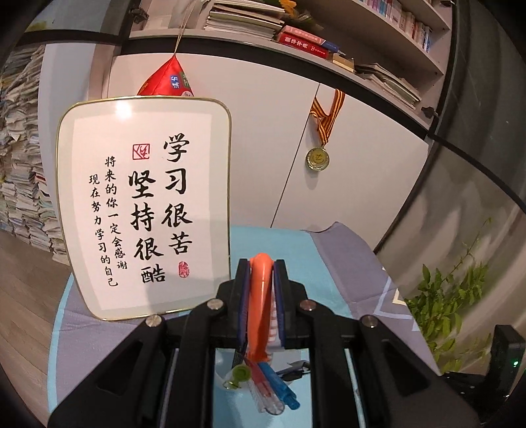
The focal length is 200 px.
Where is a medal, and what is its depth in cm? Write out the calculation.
Pixel: (316, 159)
Edge pixels: (312, 148), (323, 170)
Size in the image = √((323 − 312)² + (170 − 148)²) = 25 px
True size ≈ 6.4 cm
Depth = focal length × true size ÷ size in the image = 200 × 6.4 ÷ 25 = 51.2 cm
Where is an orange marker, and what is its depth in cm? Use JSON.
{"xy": [258, 327], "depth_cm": 9.3}
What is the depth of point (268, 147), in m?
0.49
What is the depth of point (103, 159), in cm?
13.9
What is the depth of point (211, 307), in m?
0.07
